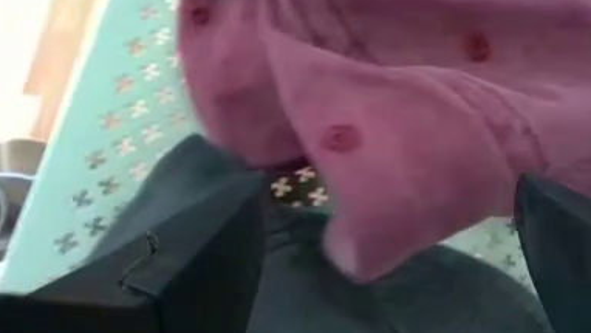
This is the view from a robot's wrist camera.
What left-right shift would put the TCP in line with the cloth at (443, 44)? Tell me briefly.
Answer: Looks like 0.8 inches right.
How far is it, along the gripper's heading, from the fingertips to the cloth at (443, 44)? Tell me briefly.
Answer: Something like 2.6 inches.
